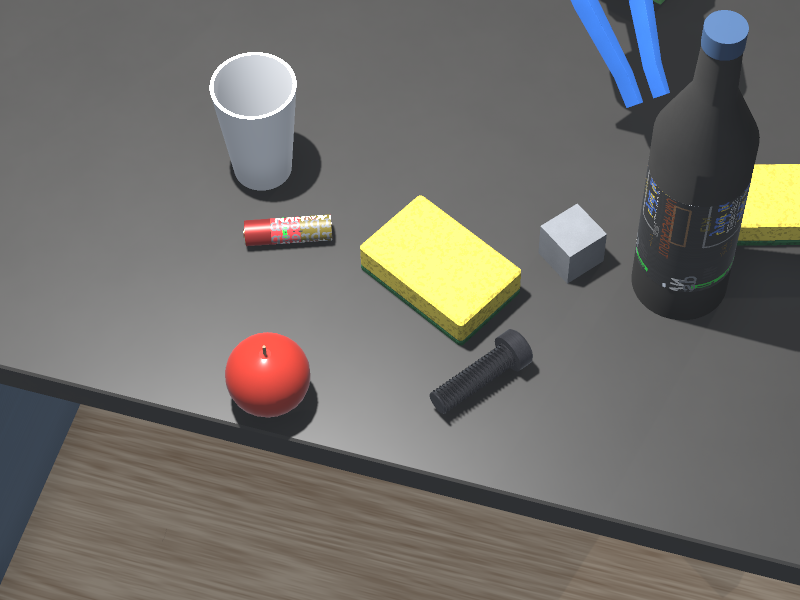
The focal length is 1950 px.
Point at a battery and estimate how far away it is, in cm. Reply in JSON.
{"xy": [287, 230], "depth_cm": 155.9}
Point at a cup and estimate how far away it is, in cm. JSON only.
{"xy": [256, 136], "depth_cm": 153.3}
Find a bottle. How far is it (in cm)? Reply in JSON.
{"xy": [697, 181], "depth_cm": 138.0}
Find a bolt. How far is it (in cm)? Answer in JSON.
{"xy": [484, 370], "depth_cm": 147.8}
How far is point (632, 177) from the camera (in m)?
1.61
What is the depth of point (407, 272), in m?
1.52
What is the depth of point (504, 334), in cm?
149.1
